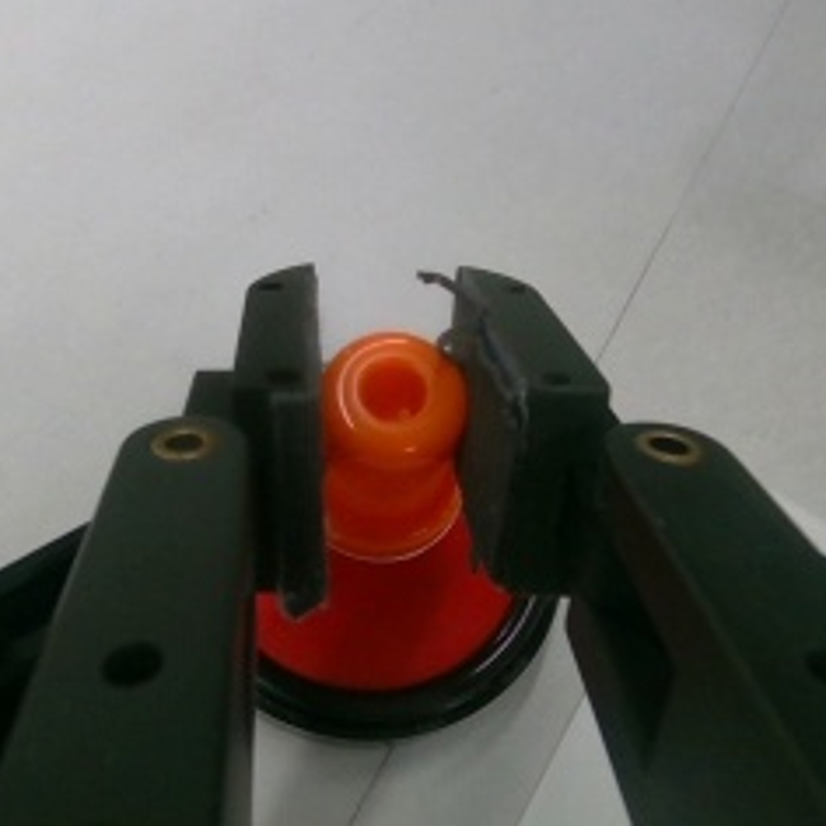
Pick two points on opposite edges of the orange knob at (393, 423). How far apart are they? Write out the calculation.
True size ≈ 3.1 cm
Edges: (393, 334), (393, 558)
Apparent size = 558 − 334 = 224 px
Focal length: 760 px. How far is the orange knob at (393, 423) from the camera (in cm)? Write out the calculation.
Distance = focal length × true size / apparent size = 760 × 3.1 / 224 = 10.5 cm
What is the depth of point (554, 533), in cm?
8.2
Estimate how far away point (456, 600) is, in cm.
12.4
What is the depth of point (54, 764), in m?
0.043
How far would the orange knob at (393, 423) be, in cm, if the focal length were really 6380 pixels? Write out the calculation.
Distance = focal length × true size / apparent size = 6380 × 3.1 / 224 = 88.3 cm
